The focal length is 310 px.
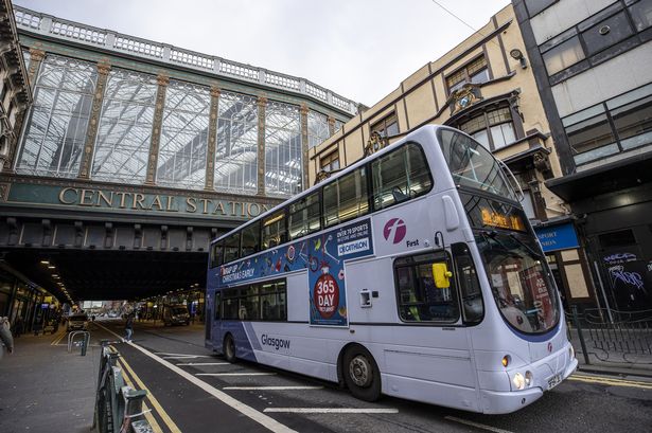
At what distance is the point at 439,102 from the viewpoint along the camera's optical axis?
18.3 metres

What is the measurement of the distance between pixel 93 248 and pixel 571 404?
21.2 metres

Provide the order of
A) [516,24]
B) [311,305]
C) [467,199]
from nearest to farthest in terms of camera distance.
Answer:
[467,199]
[311,305]
[516,24]

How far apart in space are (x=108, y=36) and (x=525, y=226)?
3009 cm

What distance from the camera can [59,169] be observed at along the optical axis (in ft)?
63.2

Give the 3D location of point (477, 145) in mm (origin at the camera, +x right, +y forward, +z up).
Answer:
(3064, 6363, 1435)

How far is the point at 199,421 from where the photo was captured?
17.2ft

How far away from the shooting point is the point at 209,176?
2333cm

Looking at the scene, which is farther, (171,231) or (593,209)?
(171,231)

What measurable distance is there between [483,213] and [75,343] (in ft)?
77.0

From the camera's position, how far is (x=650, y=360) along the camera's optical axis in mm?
7133

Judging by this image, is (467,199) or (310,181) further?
(310,181)

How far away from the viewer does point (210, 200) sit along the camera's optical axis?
69.8ft

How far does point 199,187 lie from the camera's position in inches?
888

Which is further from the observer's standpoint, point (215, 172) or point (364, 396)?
point (215, 172)

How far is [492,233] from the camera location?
4934 mm

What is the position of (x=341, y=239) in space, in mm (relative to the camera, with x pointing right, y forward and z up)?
(343, 6797, -503)

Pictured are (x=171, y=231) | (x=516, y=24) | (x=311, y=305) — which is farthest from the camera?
(x=171, y=231)

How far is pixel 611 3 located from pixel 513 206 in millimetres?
13801

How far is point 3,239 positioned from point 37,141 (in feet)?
22.8

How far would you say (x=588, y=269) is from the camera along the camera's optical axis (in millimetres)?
12461

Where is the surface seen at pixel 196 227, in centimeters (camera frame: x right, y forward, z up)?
(-820, 1995, -67)

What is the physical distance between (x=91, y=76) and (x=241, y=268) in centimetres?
2154
